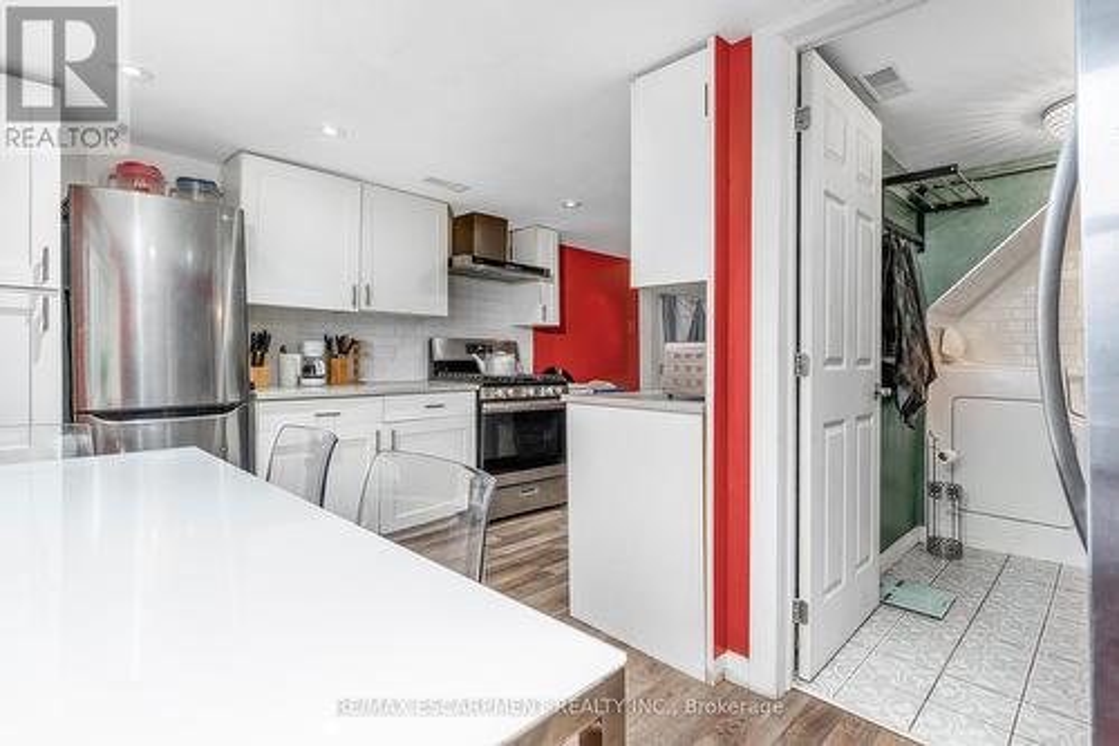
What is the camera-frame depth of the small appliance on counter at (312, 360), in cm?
329.7
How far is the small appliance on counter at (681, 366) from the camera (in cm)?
200.6
